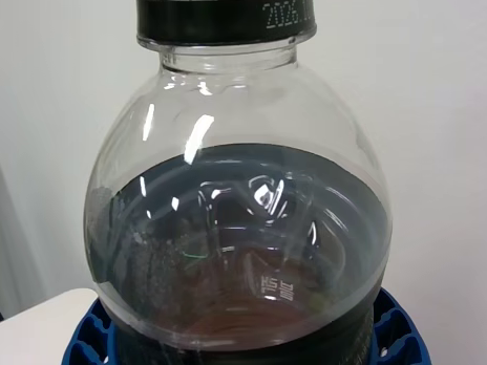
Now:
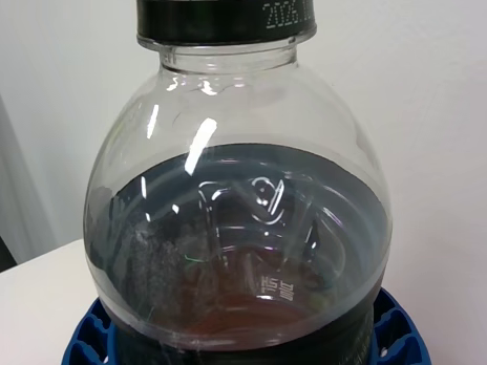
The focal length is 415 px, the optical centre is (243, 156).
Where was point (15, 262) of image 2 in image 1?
[3, 317]
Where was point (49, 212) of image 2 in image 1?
[39, 263]
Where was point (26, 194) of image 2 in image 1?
[16, 246]
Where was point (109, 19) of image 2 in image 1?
[98, 80]
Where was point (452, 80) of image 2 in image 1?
[390, 135]
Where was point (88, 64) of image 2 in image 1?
[78, 120]
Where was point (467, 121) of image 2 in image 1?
[405, 169]
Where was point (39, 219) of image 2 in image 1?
[28, 271]
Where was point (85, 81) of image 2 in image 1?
[75, 136]
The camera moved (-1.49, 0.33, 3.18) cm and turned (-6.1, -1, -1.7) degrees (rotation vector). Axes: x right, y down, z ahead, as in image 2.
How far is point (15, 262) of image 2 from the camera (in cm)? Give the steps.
Match in image 1: (3, 317)
Lens distortion: small
Corrected for the turn = (3, 317) rotated by (6.1, 1, 1.7) degrees = (17, 260)
Parallax in x = 17 − 15 = 2 px, too small to triangulate
Estimated depth ≈ 187.9 cm
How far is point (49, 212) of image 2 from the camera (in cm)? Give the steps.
Match in image 1: (39, 263)
Lens distortion: small
Corrected for the turn = (39, 263) rotated by (6.1, 1, 1.7) degrees = (50, 211)
Parallax in x = 50 − 49 = 1 px, too small to triangulate
Estimated depth ≈ 103.3 cm
